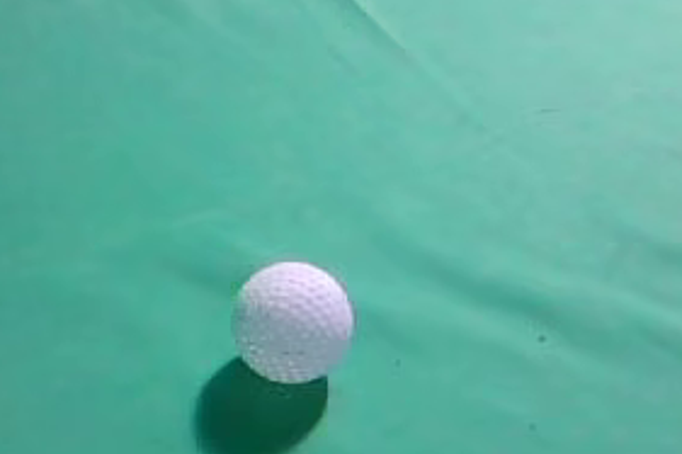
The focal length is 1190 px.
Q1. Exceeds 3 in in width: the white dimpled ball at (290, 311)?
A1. no

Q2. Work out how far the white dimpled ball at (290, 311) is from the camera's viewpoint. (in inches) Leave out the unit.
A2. 14.5

